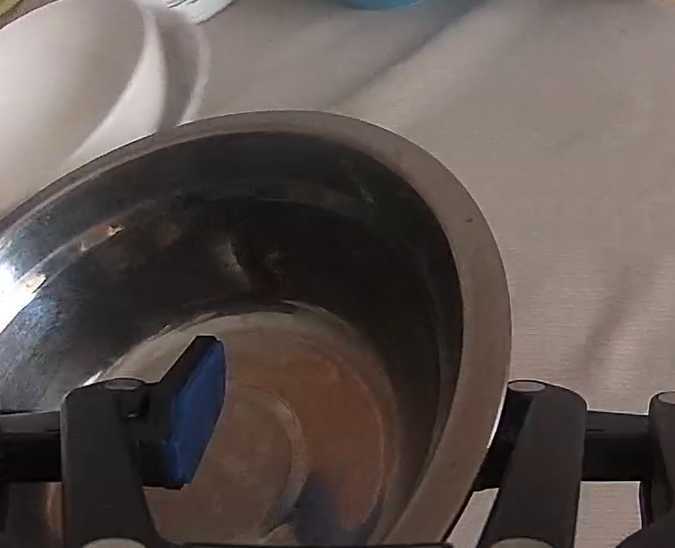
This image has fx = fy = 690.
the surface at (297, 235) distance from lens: 16.0 cm
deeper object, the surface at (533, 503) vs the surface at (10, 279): The surface at (10, 279)
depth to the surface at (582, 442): 8.1 cm
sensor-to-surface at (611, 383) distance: 22.4 cm
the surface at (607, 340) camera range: 23.1 cm
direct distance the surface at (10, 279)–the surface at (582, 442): 15.2 cm
